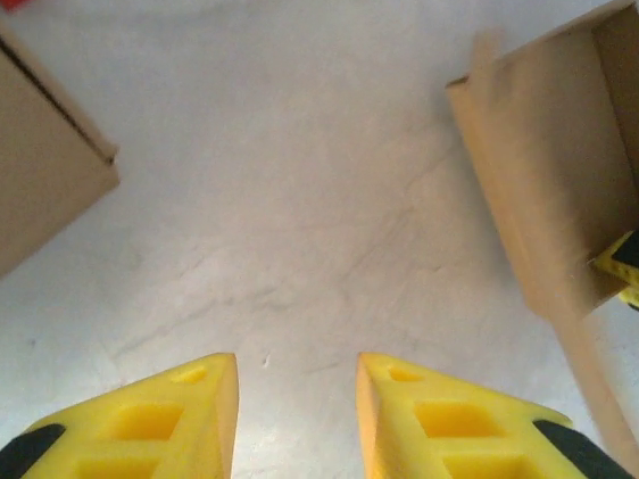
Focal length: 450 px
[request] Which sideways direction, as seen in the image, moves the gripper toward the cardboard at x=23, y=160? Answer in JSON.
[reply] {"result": "left"}
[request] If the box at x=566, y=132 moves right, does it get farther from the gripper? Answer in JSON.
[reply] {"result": true}
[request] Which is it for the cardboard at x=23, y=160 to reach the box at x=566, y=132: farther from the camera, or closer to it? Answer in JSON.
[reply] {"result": "farther"}
